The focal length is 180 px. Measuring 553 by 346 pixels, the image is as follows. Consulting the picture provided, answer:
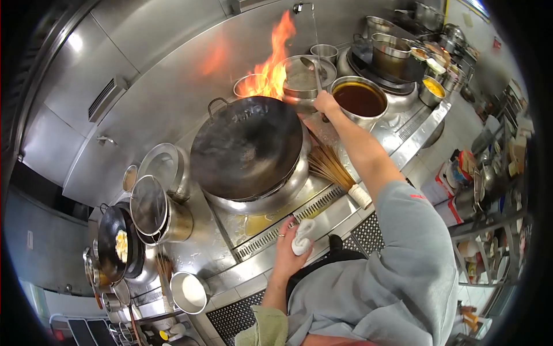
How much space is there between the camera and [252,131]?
2.379ft

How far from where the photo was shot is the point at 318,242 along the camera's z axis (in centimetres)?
132.4

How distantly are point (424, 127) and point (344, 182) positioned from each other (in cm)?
57.1

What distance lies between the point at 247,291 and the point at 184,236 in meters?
0.87

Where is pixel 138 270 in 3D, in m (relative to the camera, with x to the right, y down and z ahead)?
(-0.673, 0.492, 0.626)

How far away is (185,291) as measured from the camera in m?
0.56

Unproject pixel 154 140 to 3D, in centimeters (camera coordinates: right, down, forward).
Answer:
(-65.4, -19.6, 84.6)

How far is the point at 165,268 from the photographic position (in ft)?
2.10

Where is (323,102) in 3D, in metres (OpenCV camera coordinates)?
(0.159, -0.209, 0.464)

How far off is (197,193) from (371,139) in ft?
2.51

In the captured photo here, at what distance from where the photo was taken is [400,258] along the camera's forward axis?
149mm

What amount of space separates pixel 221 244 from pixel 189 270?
0.21 metres

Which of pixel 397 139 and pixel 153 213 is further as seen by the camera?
pixel 397 139

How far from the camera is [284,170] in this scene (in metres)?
0.58

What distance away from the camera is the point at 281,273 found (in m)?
0.37

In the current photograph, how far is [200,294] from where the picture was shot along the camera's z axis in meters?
0.52

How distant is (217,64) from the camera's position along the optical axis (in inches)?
31.80

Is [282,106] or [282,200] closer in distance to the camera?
[282,106]

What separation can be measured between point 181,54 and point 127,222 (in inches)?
34.36

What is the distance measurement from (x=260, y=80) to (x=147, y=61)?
650 mm
